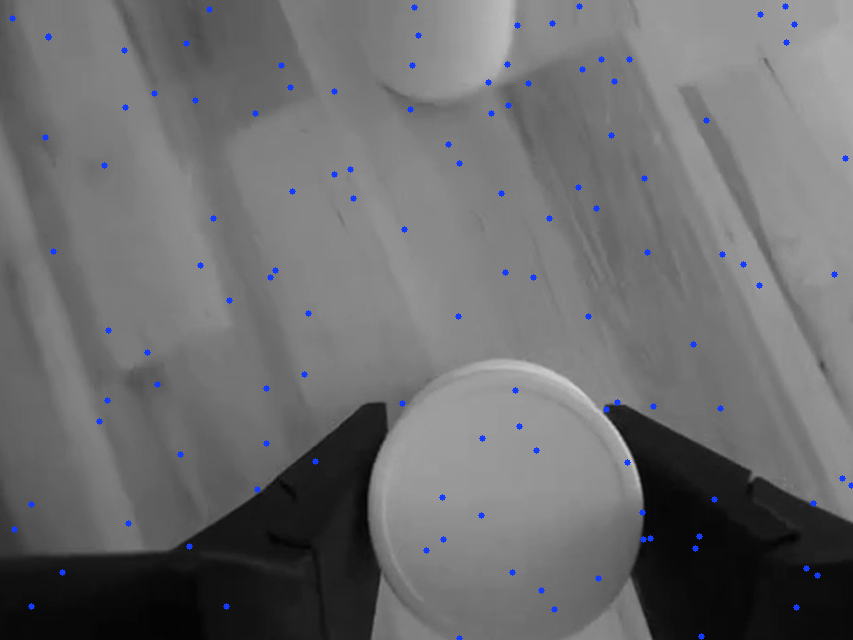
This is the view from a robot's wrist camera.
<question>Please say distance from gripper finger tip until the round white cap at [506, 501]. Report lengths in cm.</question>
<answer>3.6 cm</answer>
